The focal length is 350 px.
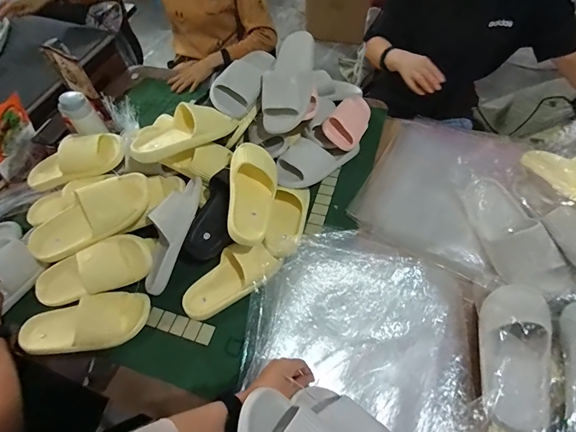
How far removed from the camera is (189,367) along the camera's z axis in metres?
0.676

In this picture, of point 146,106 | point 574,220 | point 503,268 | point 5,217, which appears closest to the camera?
point 574,220

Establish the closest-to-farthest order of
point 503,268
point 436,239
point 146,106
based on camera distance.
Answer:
1. point 503,268
2. point 436,239
3. point 146,106

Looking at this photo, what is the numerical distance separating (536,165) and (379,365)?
52.0cm

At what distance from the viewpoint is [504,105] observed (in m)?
1.220

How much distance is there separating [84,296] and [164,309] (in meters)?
0.158

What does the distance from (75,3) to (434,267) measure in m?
1.491

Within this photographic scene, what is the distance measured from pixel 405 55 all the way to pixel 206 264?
703 millimetres

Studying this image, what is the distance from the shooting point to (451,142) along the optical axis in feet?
2.772

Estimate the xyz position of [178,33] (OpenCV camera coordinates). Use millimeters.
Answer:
(-379, -630, 1194)

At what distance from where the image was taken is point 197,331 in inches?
27.69

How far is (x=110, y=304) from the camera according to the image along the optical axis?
0.699 metres

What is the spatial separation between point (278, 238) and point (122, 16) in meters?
1.283

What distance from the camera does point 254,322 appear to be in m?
0.679

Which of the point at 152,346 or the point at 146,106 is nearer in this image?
the point at 152,346

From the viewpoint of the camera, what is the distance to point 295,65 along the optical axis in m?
0.796

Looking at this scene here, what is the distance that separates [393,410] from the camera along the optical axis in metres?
0.595

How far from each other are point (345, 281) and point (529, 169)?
1.504 ft

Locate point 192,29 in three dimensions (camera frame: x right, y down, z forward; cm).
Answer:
(-32.7, -63.5, 117.8)

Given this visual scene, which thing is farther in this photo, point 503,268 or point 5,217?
point 5,217

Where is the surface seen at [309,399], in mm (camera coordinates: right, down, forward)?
(32, 267, 503)

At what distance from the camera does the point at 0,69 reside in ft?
3.662

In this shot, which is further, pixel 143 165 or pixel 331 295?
pixel 143 165
